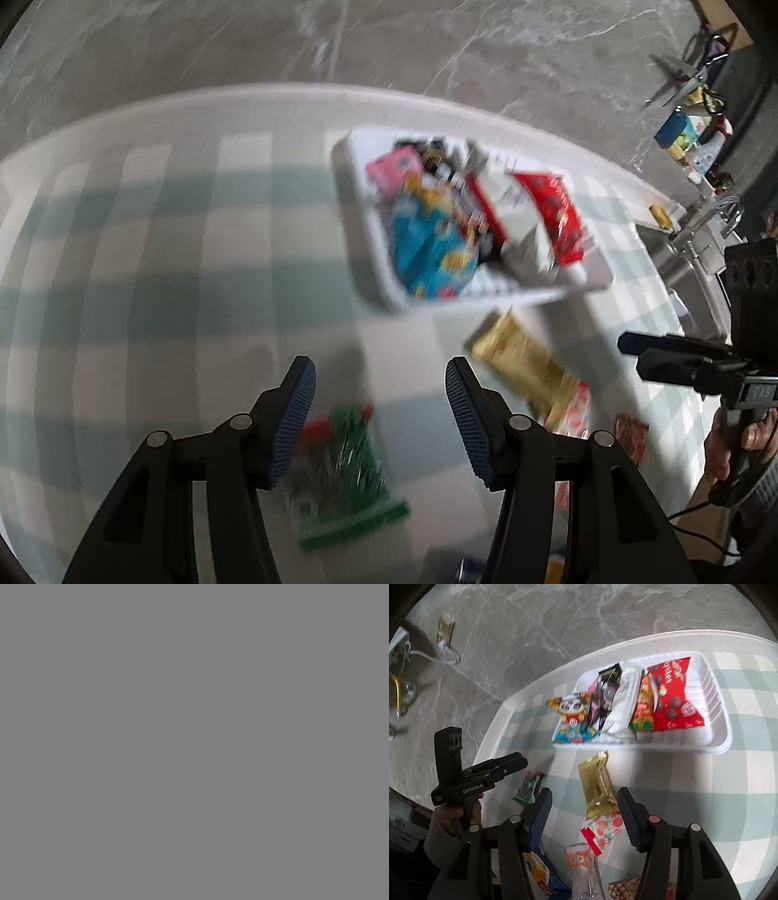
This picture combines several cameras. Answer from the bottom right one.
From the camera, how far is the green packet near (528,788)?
26.7 cm
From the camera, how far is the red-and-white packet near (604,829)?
15.2 cm
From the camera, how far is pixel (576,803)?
20.7 cm
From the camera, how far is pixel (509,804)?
31.4 cm
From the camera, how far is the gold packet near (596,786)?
18.5 cm
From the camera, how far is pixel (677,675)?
13.5 cm
